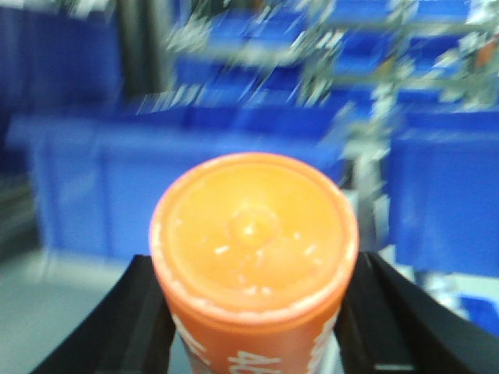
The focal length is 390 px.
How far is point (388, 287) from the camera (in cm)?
9.1
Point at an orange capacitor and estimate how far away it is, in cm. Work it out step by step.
Pixel: (255, 241)
Endpoints: (152, 263), (355, 263)
Size in the image = 355 − 152 = 203 px
Physical size ≈ 4.3 cm
Distance from the camera = focal length × physical size ÷ size in the image = 390 × 4.3 ÷ 203 = 8.3 cm
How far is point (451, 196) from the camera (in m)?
0.423
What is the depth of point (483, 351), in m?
0.065
